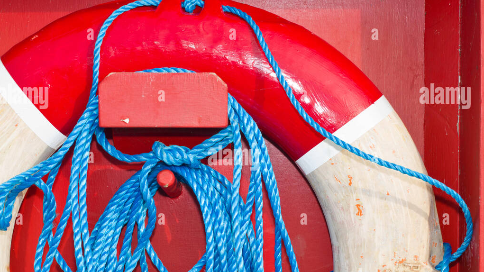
Prompt: The length of the red painted wood panel at x=162, y=100 is what? No need to be exact. Reply in plain English.
Response: Roughly 0.18 m at its longest.

Prompt: Measure the white border strip at x=344, y=134 for me, longest side. No need to be exact. Reply in plain English.
Response: It's 0.16 m long.

Prompt: Let me check the distance from the white border strip at x=344, y=134 to the red painted wood panel at x=162, y=100. No need to be exact. Reply in plain English.
Response: The distance is about 0.28 m.

Prompt: Estimate depth: the red painted wood panel at x=162, y=100. No need to be exact. Reply in plain English.
Response: The camera is 1.03 m from the red painted wood panel at x=162, y=100.

